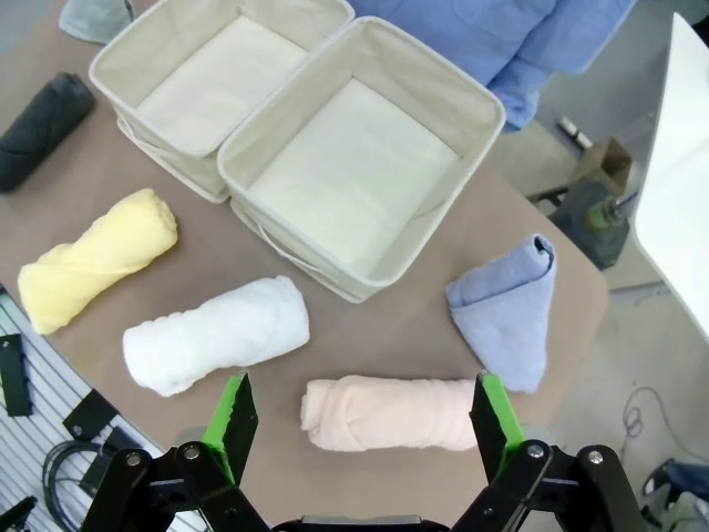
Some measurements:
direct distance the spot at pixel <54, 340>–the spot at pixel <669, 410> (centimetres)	255.7
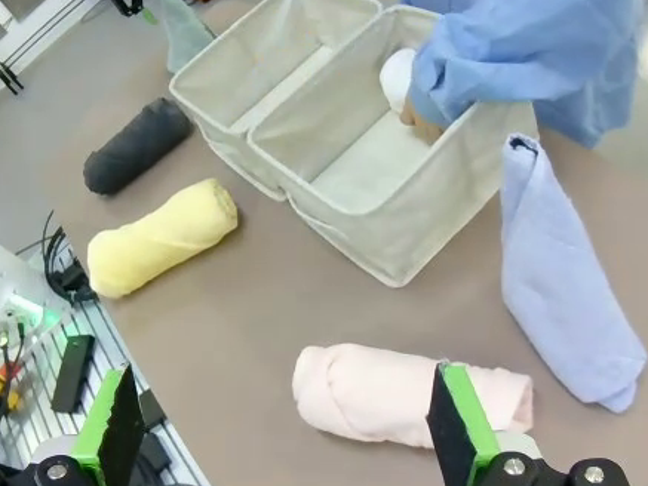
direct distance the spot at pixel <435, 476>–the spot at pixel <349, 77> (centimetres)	48.9
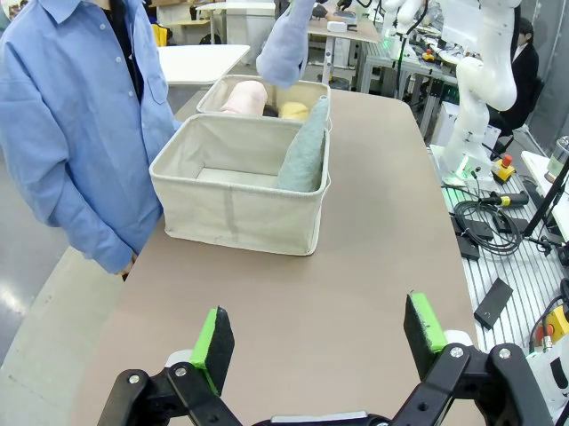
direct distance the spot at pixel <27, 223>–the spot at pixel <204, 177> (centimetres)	192.5
